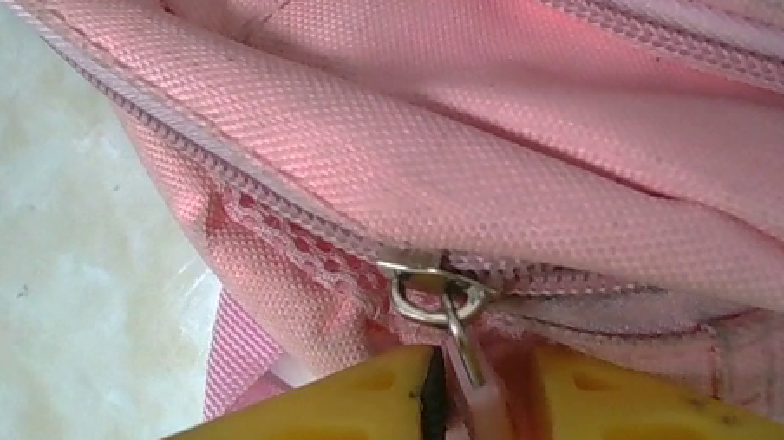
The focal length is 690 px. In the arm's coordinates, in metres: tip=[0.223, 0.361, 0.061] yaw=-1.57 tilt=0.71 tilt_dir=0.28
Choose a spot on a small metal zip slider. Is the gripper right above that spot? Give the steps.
Small metal zip slider: at (432, 290)
Spot straight below the gripper: (488, 380)
Offset right in the picture ≈ -0.003 m
Offset up in the picture ≈ 0.012 m
Picture right, in the arm's axes = (cos(yaw), sin(yaw)) = (cos(-1.57), sin(-1.57)) = (0.001, -1.000)
Picture up, in the arm's axes = (-sin(yaw), cos(yaw)) = (1.000, 0.001)
Move = offset right × picture right + offset up × picture up = -0.003 × (0.001, -1.000) + 0.012 × (1.000, 0.001) = (0.012, 0.003) m
New position = tip + move = (0.223, 0.361) + (0.012, 0.003) = (0.235, 0.364) m
Distance to move = √(0.012² + 0.003²) = 0.012 m
Lined up (within 0.02 m)? 0.012 < 0.02, so yes
